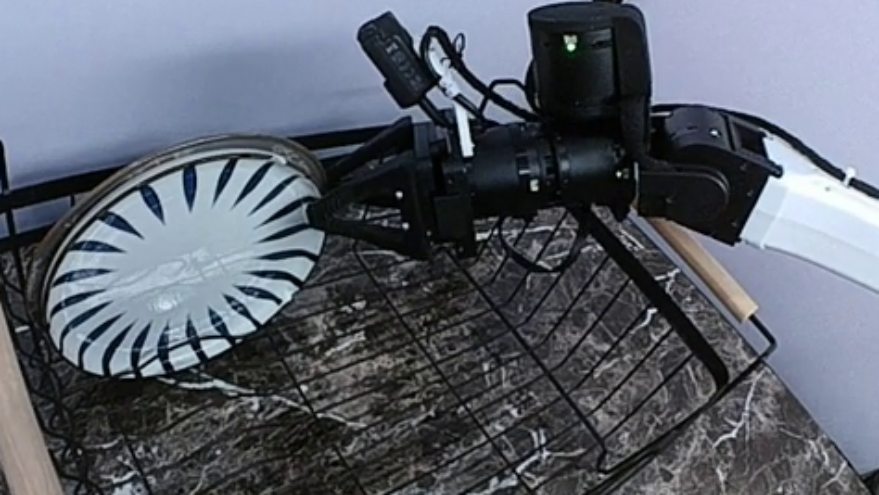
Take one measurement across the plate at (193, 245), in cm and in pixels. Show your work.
Physical size: about 20.6 cm
Edges: (51, 341), (318, 163)
Size in the image = sqrt((318 - 51)^2 + (341 - 163)^2) = 321 px
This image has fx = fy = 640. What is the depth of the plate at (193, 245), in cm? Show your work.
Depth = focal length * physical size / size in the image = 640 * 20.6 / 321 = 41.1 cm
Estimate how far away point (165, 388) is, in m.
0.456
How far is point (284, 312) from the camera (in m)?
0.537
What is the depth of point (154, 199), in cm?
34.5
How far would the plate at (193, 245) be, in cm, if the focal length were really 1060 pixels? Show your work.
Depth = focal length * physical size / size in the image = 1060 * 20.6 / 321 = 68.0 cm
